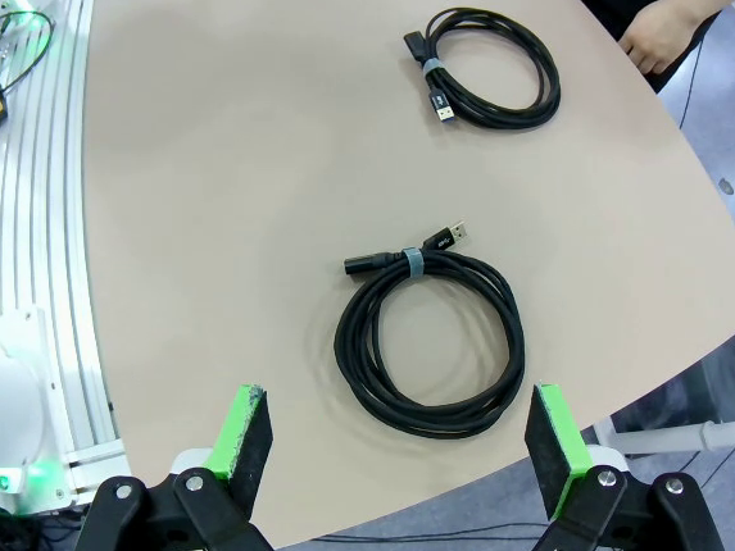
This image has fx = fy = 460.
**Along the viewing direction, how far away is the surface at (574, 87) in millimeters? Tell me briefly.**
It's 421 mm away.

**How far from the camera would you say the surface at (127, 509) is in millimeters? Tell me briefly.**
The depth is 78 mm.

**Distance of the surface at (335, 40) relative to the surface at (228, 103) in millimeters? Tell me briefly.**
That's roughly 127 mm.

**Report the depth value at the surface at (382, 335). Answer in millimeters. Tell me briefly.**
It's 330 mm away.

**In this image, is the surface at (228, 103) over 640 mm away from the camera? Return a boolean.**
False

